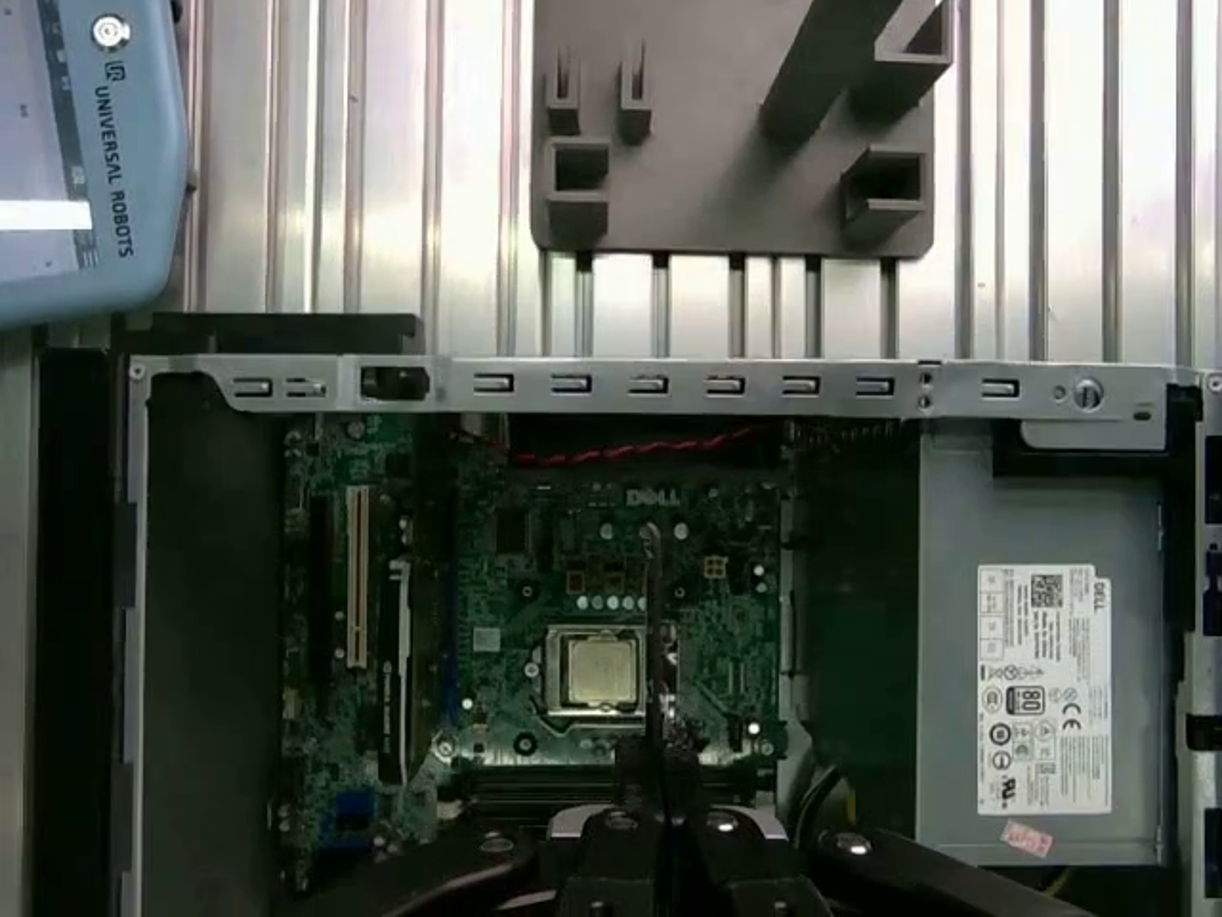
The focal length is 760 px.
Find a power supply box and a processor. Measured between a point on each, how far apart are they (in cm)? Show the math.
Power supply box: at (1041, 612), depth ≈ 23.3 cm
Processor: at (596, 669), depth ≈ 36.6 cm
Offset in the image plane ≈ 15.0 cm
Depth offset = 36.6 - 23.3 = 13.3 cm
Straight-line distance = sqrt(offset in the image plane^2 + depth offset^2) = sqrt(15.0^2 + 13.3^2) = 20.0 cm
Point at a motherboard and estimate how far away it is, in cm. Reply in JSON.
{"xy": [575, 554], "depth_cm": 37.1}
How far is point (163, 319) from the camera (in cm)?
24.4
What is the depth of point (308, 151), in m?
0.39
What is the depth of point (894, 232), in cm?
37.7
